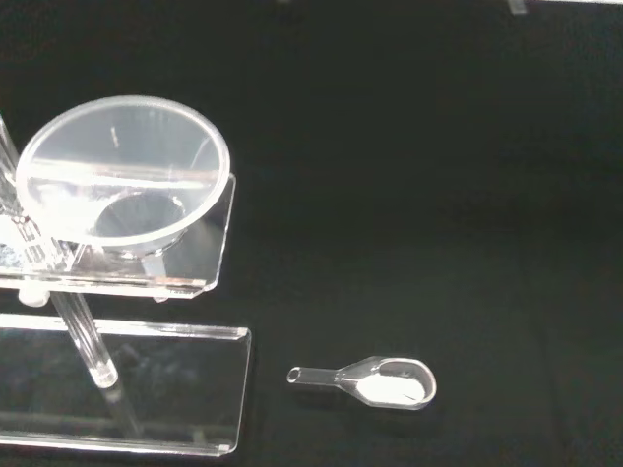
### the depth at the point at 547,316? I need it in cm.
About 49.1cm

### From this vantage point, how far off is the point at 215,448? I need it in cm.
About 40.8cm

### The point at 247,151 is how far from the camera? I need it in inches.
About 23.6in

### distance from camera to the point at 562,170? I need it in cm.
About 60.3cm

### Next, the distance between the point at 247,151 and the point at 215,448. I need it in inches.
About 11.7in

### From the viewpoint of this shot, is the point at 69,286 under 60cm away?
Yes

